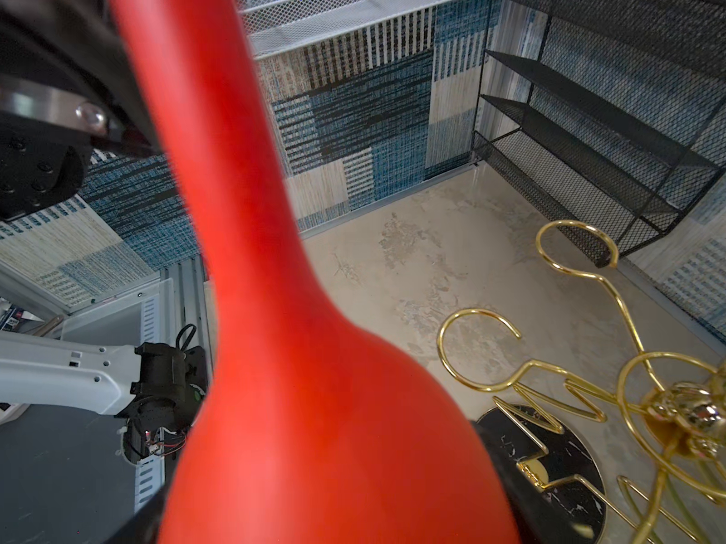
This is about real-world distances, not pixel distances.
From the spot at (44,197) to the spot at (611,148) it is 702mm.
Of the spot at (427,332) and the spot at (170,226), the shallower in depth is the spot at (427,332).
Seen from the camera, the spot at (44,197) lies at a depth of 166mm.
